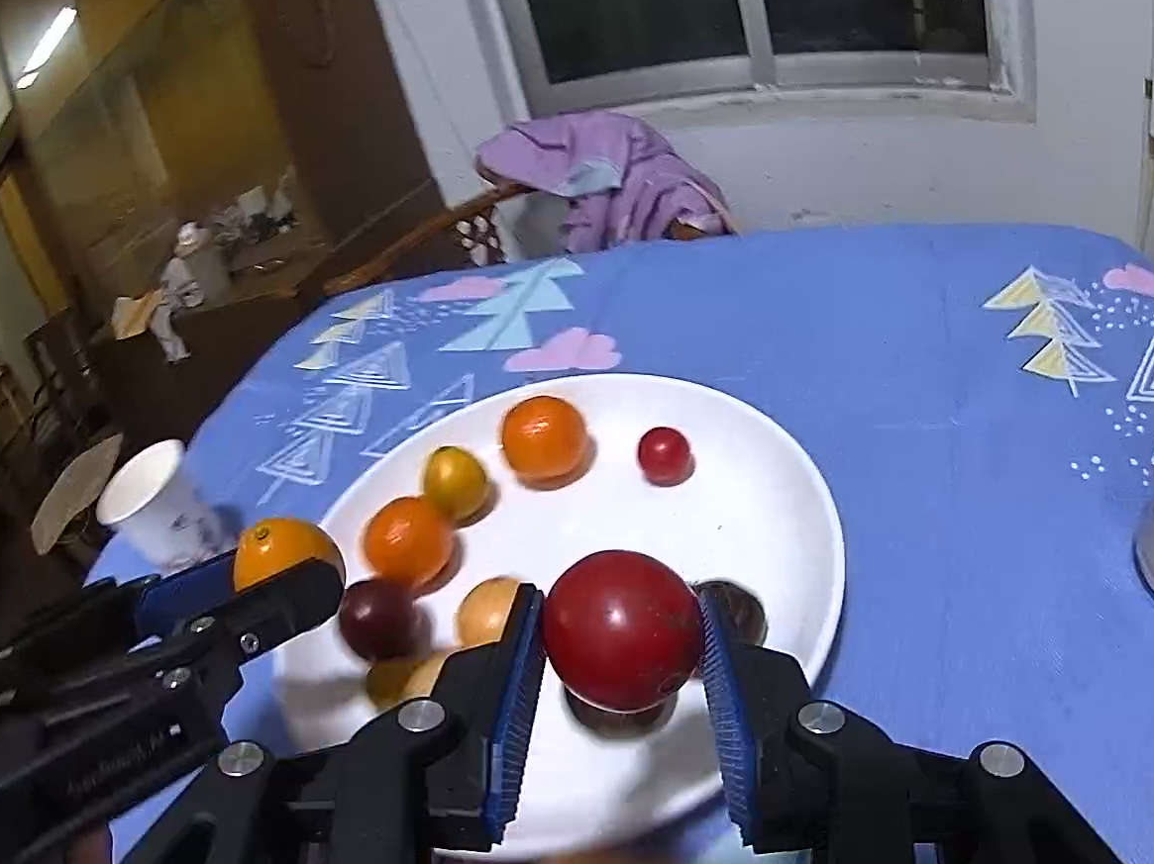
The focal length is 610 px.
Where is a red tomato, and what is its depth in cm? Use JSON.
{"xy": [620, 642], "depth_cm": 10.8}
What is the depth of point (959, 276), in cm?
40.3
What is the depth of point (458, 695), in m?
0.087
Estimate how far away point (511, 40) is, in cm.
120.3
